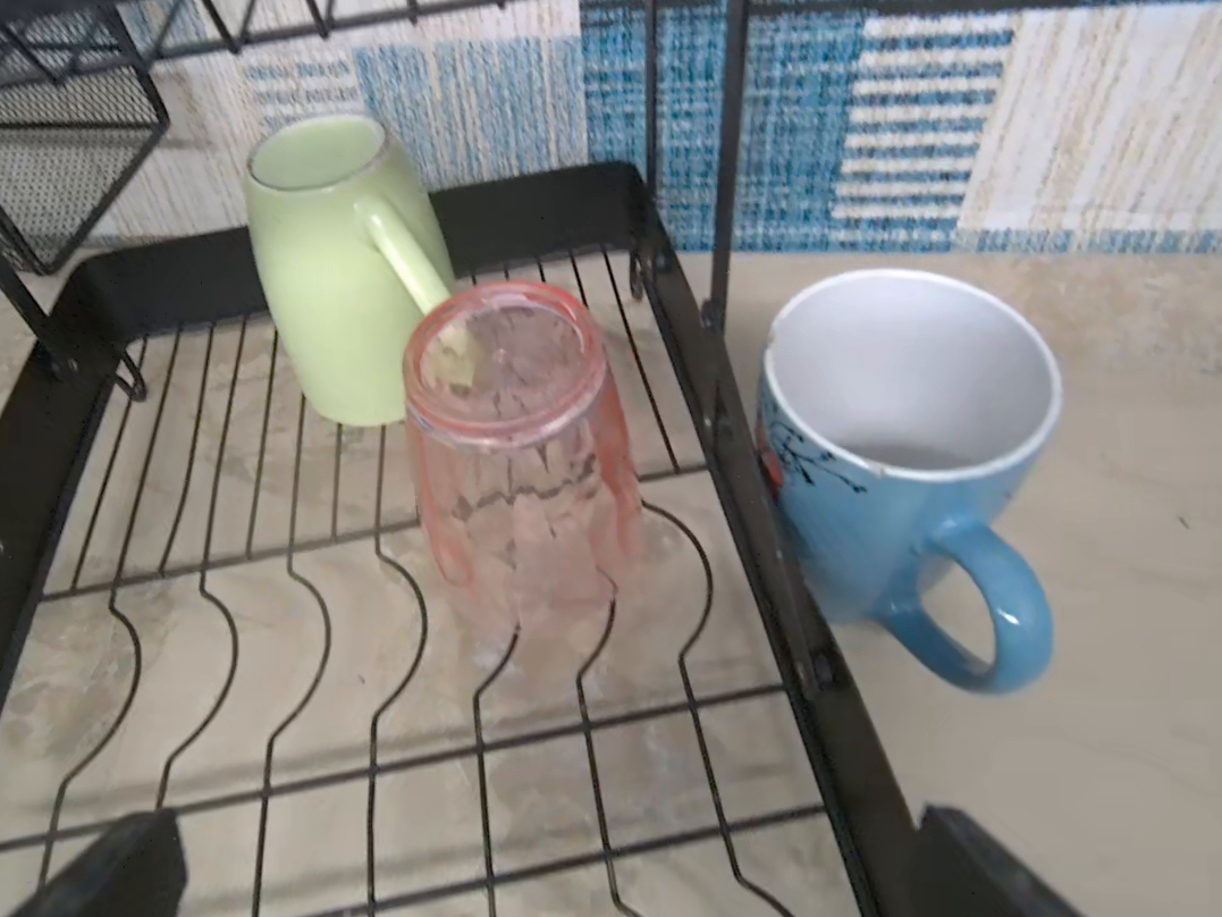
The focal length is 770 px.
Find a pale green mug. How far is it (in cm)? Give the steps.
Position in the image: (345, 230)
Opposite edges: (266, 295), (444, 242)
Apparent size = √((444 − 266)² + (295 − 242)²) = 186 px
True size ≈ 7.3 cm
Depth = focal length × true size ÷ apparent size = 770 × 7.3 ÷ 186 = 30.2 cm
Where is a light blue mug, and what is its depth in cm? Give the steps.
Position in the image: (912, 377)
Opposite edges: (901, 642), (915, 272)
Apparent size = √((915 − 901)² + (642 − 272)²) = 370 px
True size ≈ 11.8 cm
Depth = focal length × true size ÷ apparent size = 770 × 11.8 ÷ 370 = 24.6 cm
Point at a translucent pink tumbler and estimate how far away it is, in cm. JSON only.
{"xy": [520, 434], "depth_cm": 22.3}
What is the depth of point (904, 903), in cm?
19.8
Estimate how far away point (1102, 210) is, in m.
0.419
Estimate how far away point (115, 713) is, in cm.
29.6
